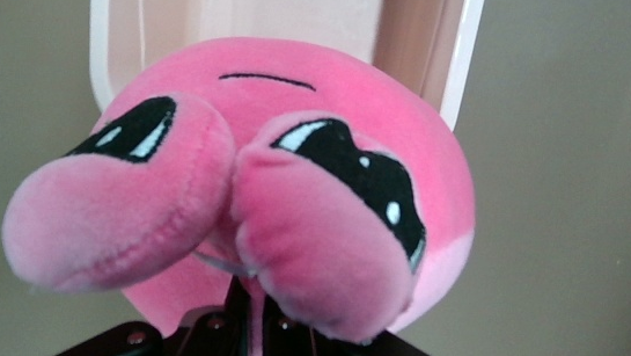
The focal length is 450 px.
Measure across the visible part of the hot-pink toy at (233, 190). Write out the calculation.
Actual size: about 12.5 cm
Endpoints: (98, 120), (438, 298)
Size in pixels = sqrt((438 - 98)^2 + (298 - 120)^2) = 384 px
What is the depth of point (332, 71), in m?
0.142
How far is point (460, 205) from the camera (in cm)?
14.4
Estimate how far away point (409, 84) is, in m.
0.351
